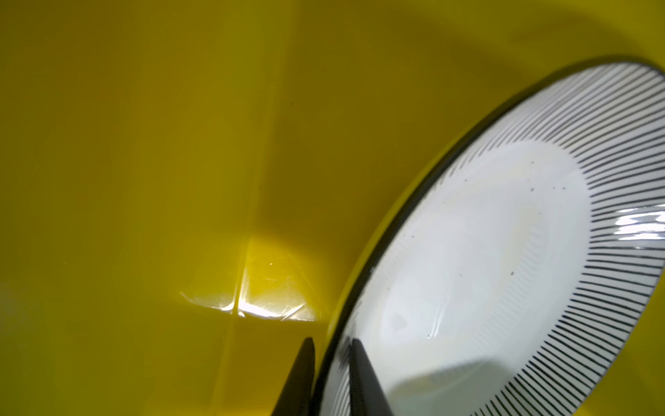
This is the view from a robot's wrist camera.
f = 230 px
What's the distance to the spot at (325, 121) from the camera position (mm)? 100
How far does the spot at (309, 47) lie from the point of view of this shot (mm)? 90
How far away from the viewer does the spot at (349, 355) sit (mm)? 85
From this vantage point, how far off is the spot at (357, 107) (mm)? 101
